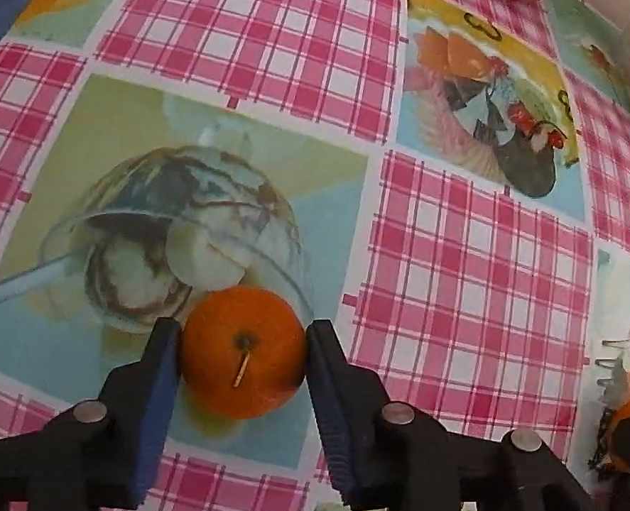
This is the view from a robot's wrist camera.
How far off is the spot at pixel (459, 255) from the spot at pixel (347, 474)?
A: 0.061 meters B: 0.114 meters
-> B
How far away does the spot at pixel (378, 456) sit from the point where this was shot?
A: 0.117 meters B: 0.076 meters
-> B
Please report the distance between the lens and the spot at pixel (13, 49).
A: 0.230 meters B: 0.136 meters
-> B
I need the actual distance from the spot at pixel (325, 228) to the spot at pixel (516, 372), not the on-screen one.
A: 0.100 meters B: 0.176 meters
-> A
